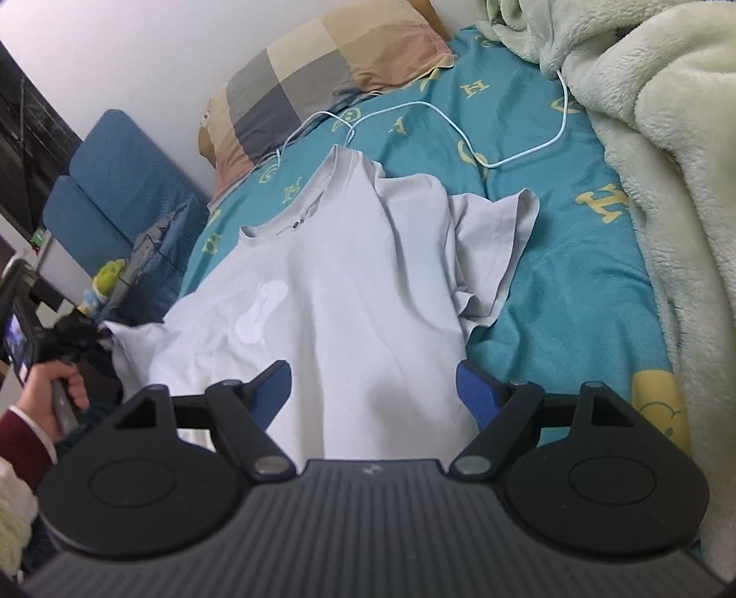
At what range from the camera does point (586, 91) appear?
186 mm

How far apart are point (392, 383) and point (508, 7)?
1.917 ft

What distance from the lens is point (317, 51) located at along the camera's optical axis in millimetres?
705

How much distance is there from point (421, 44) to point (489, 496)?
85.1cm

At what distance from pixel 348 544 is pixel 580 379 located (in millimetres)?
192

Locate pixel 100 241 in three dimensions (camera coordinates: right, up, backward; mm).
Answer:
(-1129, 230, -1109)

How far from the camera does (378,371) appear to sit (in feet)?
0.71

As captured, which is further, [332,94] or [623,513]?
[332,94]

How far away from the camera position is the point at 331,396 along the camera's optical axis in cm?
22.6

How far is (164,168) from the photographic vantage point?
42.34 inches

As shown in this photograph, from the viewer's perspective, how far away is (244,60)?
871 mm

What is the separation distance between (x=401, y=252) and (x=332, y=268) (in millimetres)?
64

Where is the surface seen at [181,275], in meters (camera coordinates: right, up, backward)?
(-0.575, 0.069, -0.950)

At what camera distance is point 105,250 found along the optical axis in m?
1.14

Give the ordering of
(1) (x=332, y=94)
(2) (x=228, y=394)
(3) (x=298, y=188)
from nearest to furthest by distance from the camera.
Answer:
(2) (x=228, y=394)
(3) (x=298, y=188)
(1) (x=332, y=94)

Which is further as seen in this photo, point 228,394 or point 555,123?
point 555,123

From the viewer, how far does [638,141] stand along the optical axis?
14.0cm

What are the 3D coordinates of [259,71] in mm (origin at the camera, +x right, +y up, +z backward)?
(-301, 616, -758)

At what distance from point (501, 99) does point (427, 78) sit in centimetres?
27.7

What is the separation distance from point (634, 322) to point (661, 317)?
0.068 feet

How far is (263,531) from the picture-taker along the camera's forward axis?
0.135 ft

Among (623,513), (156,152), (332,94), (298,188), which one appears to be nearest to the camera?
(623,513)

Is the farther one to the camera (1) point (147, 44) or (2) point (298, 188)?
(1) point (147, 44)
